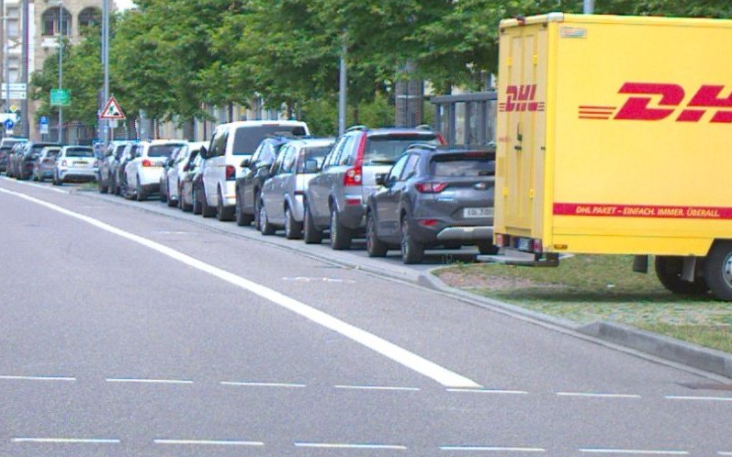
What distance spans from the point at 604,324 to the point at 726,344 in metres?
1.74

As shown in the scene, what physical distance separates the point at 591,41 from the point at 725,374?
1196 cm

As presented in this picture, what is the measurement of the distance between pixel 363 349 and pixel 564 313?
4.66 meters

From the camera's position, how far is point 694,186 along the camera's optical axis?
102 ft

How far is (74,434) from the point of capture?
1393 cm

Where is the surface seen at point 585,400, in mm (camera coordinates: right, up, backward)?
(1153, -901, -16591)

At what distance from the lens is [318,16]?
73987mm

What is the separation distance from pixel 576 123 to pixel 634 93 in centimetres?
65

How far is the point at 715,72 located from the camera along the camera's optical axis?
31.0 metres

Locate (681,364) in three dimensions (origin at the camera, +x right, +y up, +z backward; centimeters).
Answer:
(198, -85, -1979)

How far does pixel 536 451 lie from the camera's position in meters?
13.8

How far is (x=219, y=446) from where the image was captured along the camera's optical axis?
13615 mm

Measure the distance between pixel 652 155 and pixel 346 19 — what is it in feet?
142

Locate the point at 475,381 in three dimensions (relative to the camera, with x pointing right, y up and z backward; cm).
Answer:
(62, -85, -1770)

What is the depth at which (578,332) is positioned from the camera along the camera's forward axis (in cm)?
2223

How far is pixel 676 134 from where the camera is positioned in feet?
101

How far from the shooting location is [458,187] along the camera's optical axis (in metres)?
39.5
